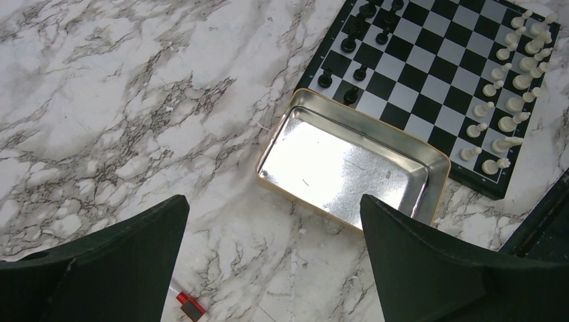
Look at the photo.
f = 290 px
how much further forward from the gripper tips to the board at x=431, y=66
Report lengths in metres. -> 0.259
The black pawn at x=360, y=72: still ahead of the fingertips after they advance 0.1 m in the direction they face? Yes or no? -> yes
is the black pawn at x=360, y=72 left of the jaws
Yes or no? -> no
Compared with the jaws, is the board at x=431, y=66 on the left or the right? -> right
